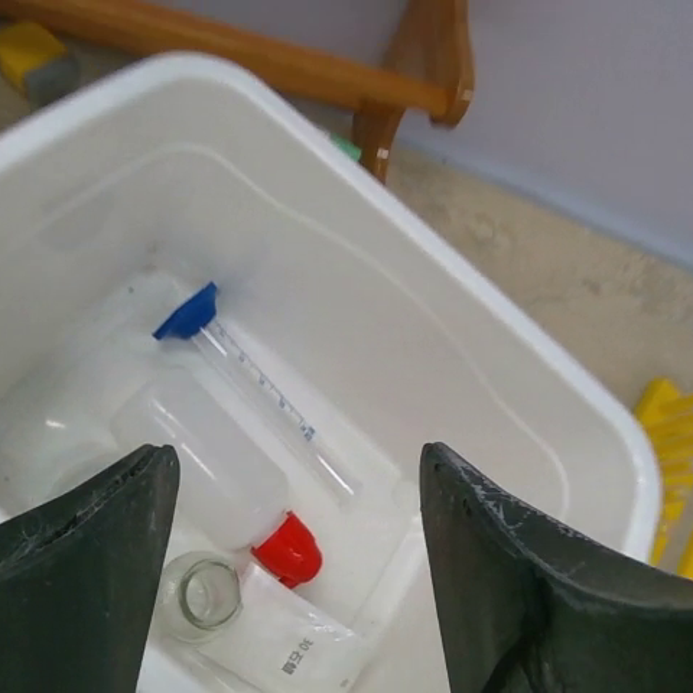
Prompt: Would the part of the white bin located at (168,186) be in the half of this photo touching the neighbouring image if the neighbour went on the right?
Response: no

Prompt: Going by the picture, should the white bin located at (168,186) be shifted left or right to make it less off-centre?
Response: right

